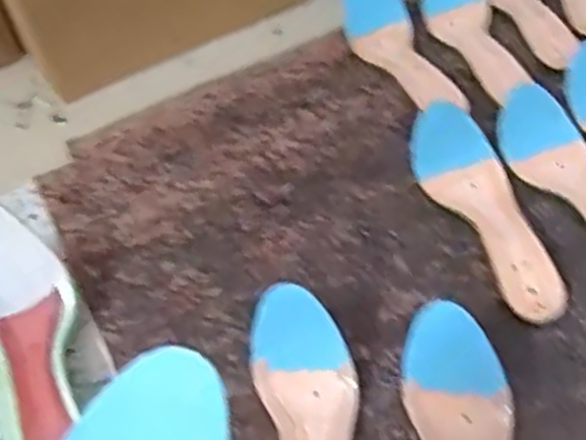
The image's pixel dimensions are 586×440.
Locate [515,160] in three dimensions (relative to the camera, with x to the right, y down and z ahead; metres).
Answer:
(0.211, -0.057, 0.709)

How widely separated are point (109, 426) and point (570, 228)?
468 millimetres

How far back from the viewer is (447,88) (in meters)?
0.794

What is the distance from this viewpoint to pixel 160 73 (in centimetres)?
90.1

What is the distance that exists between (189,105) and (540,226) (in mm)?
402

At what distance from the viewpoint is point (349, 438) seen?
58.2cm

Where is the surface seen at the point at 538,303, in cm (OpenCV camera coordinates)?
(20.5, 6.9, 62.7)

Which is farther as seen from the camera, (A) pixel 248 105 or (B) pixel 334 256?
(A) pixel 248 105

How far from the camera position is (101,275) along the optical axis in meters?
0.707

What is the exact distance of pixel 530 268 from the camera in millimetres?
646

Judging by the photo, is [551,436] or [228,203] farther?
[228,203]

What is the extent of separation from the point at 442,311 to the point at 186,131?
0.374 metres

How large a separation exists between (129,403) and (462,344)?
0.303 metres

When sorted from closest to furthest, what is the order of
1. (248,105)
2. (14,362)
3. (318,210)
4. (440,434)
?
(440,434)
(14,362)
(318,210)
(248,105)

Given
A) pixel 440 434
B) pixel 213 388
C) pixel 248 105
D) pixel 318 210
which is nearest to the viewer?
pixel 213 388

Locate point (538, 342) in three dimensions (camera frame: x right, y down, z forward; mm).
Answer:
(198, 99, 610)

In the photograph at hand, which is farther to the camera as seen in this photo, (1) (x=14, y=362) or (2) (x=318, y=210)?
(2) (x=318, y=210)

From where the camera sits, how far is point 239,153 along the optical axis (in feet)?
2.592

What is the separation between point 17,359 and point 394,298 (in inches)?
12.52

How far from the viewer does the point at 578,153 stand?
0.708m

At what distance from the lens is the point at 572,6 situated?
88.5 centimetres

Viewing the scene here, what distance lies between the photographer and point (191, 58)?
912 millimetres

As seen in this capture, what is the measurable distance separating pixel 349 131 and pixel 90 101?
0.311 m
